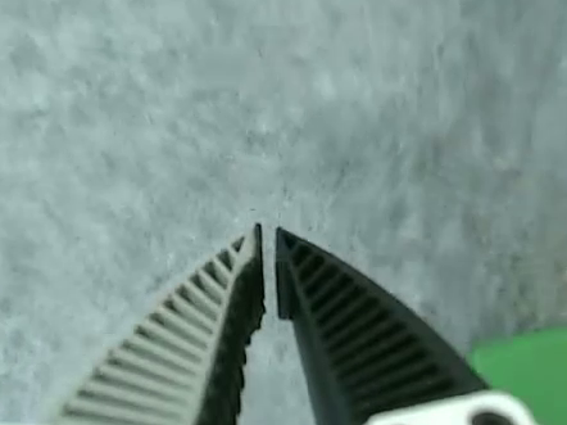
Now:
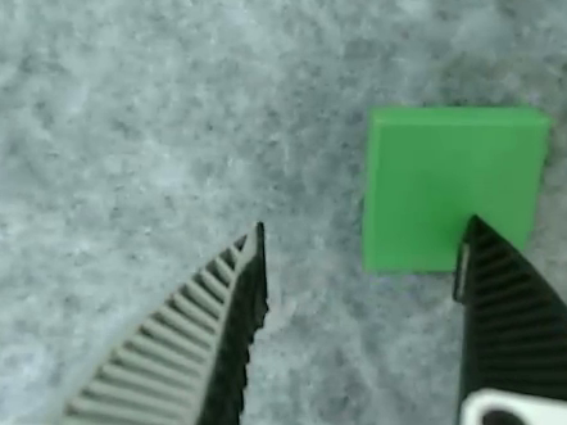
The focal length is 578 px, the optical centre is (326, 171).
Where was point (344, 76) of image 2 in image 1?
[370, 276]
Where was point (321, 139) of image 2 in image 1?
hidden
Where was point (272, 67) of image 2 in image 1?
hidden
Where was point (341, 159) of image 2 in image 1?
hidden
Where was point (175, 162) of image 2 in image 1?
[261, 344]
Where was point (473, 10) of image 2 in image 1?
[447, 228]
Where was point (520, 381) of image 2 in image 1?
on the gripper
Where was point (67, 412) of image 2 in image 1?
on the gripper
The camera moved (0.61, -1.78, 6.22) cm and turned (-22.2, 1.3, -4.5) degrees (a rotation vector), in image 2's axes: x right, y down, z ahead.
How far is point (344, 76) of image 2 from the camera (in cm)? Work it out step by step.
Same point in image 1: (370, 276)
Lens distortion: small
With the camera's turn undone = (370, 276) rotated by (22.2, -1.3, 4.5) degrees = (357, 52)
Disparity in y = 52 - 76 = -24 px
Pixels from centre = 52 - 171 = -119 px
Depth = (focal length · move down - pixels from centre · move ahead) / disparity = (578 · (-1.78) - (-119) · 6.22) / (-24) = (-1028.84 - (-740.18)) / (-24) = -288.66 / (-24) = 12.0 cm
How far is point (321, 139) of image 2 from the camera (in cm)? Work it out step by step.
Same point in image 1: hidden, so can't triangulate
Depth ≈ 12.1 cm
